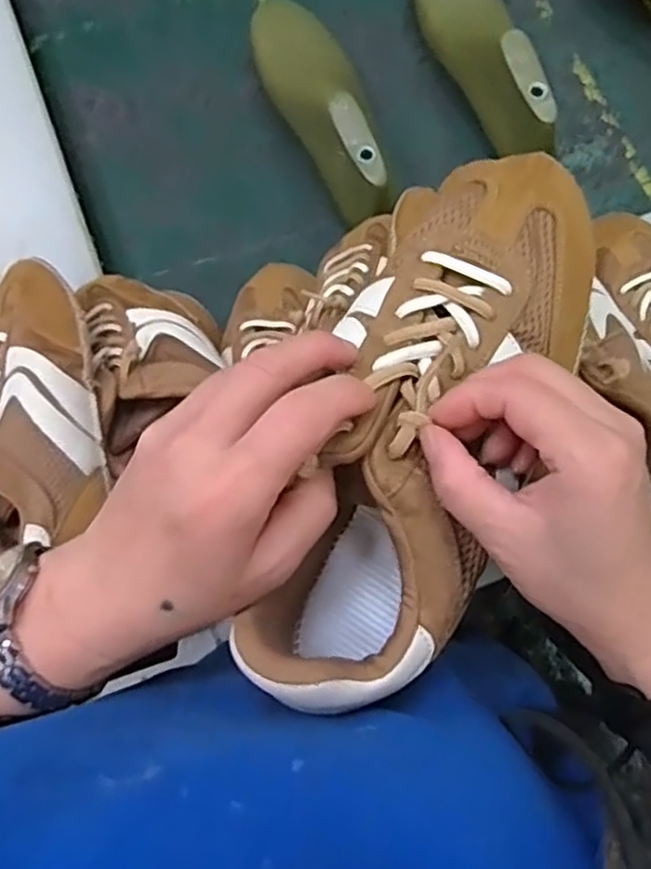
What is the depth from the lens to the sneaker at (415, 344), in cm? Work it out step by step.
Opposite edges: (542, 153), (288, 707)
Actual size across the line of sight ≈ 26.0 cm
Size in the image = √((542 - 288)² + (707 - 153)²) = 609 px
Focal length ≈ 700 px
Distance from the camera = focal length × actual size / size in the image = 700 × 26.0 / 609 = 29.9 cm
